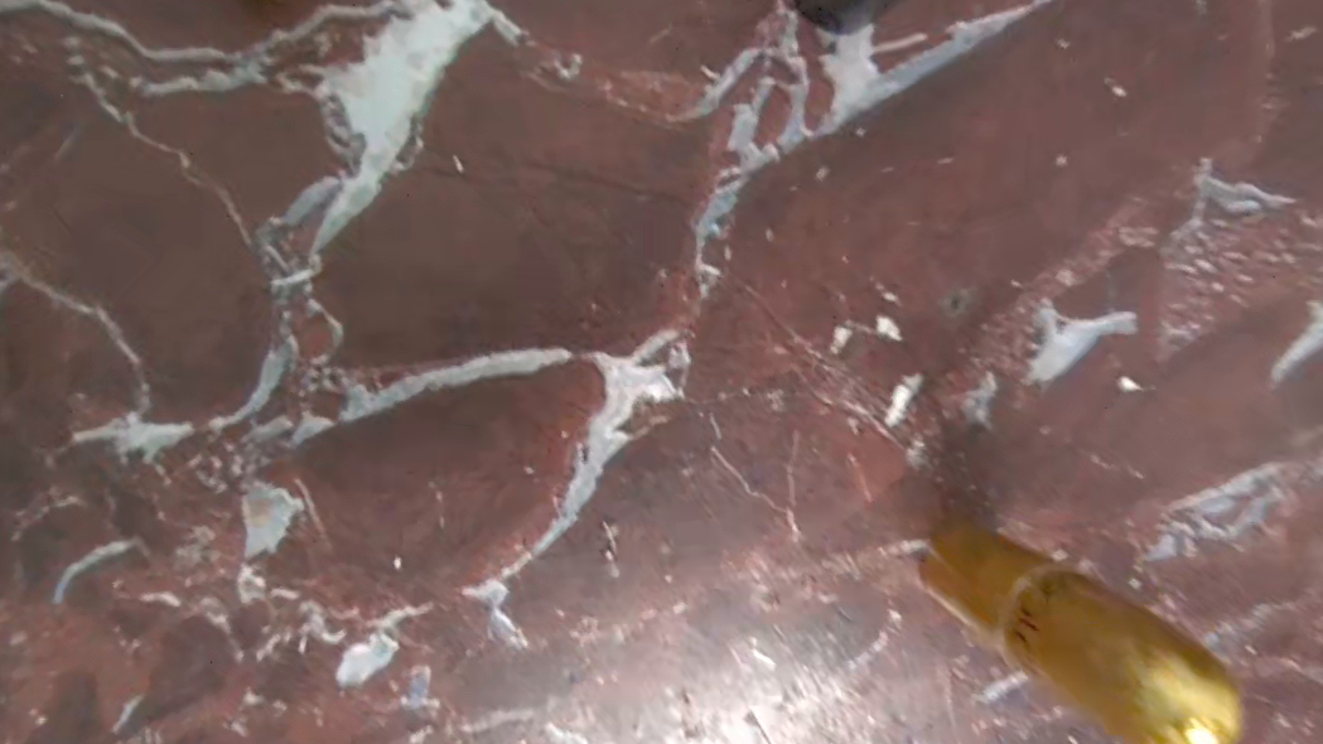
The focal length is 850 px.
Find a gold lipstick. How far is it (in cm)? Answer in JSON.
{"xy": [1129, 668], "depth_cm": 12.4}
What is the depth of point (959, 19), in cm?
16.2
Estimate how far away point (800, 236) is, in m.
0.166
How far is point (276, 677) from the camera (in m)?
0.167
